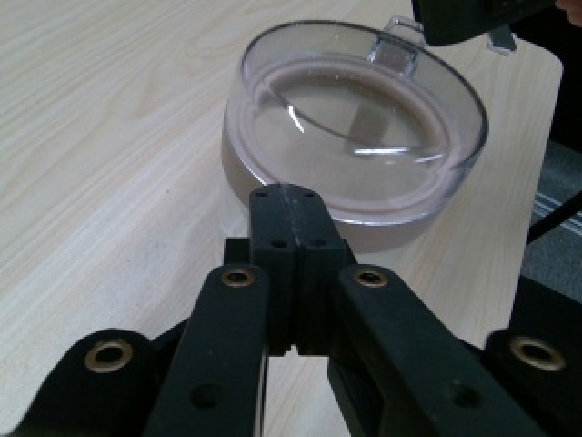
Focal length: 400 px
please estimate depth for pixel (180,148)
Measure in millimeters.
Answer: It's 236 millimeters away.
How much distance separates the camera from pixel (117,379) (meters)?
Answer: 0.053 meters, roughly.
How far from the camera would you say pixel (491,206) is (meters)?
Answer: Its depth is about 0.259 meters.
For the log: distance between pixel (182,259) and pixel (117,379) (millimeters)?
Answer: My estimate is 144 millimeters.
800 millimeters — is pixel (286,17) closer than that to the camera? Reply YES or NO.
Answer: YES.
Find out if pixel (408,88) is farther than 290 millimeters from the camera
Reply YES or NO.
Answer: NO.
